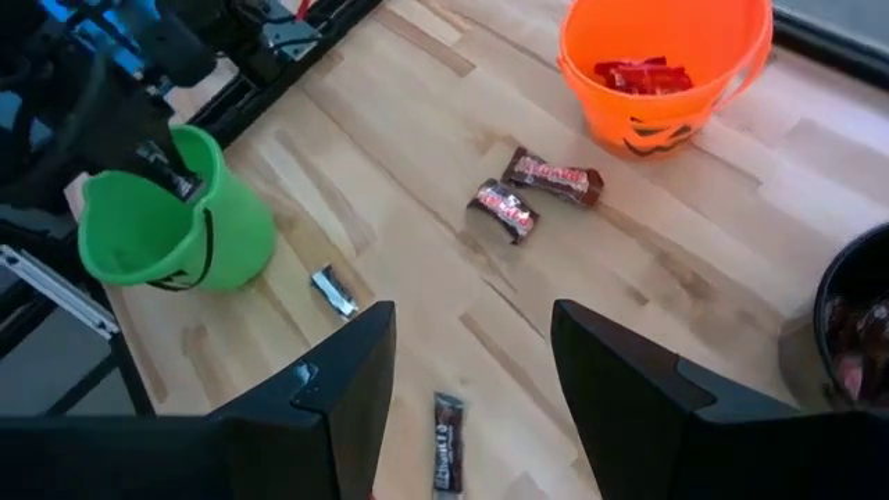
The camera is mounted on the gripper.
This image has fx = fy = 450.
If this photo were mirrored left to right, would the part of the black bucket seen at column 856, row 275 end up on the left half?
yes
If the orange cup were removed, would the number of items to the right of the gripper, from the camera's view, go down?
yes
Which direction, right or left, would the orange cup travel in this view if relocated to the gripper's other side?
left
